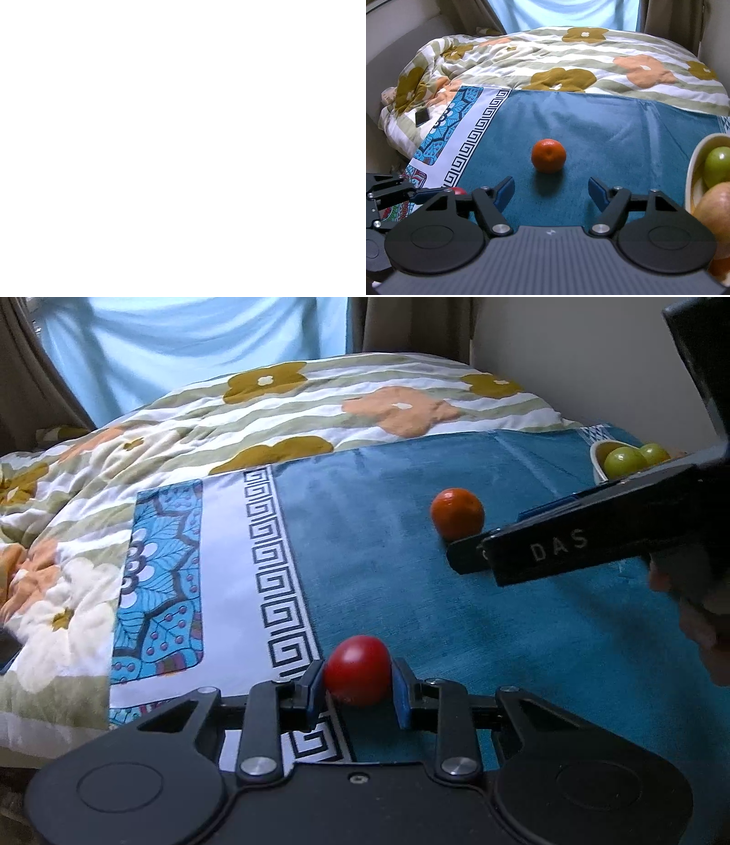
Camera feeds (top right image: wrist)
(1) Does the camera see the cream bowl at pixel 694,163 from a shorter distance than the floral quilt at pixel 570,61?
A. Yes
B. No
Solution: A
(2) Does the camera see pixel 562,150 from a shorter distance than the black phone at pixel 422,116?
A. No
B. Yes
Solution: B
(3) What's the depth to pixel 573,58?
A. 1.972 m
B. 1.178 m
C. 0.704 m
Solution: C
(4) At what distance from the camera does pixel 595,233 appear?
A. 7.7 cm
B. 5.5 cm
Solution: B
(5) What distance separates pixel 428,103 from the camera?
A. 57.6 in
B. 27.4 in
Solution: B
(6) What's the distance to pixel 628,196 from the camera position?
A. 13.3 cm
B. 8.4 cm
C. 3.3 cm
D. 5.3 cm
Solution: B
